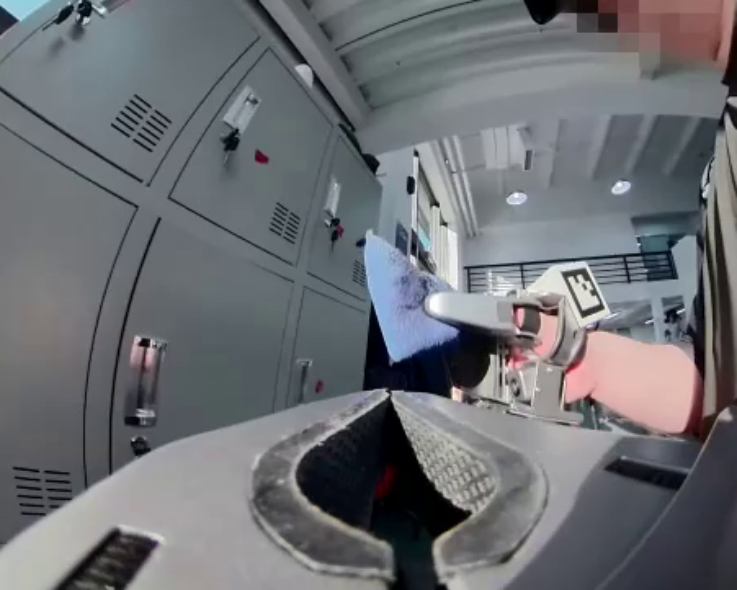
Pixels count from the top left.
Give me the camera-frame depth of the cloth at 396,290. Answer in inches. about 8.4 inches
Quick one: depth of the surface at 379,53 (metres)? about 1.099 metres
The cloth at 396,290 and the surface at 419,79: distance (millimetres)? about 1744 millimetres
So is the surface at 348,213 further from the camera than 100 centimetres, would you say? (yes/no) no
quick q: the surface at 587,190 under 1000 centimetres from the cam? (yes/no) yes
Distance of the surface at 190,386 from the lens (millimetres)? about 288 millimetres
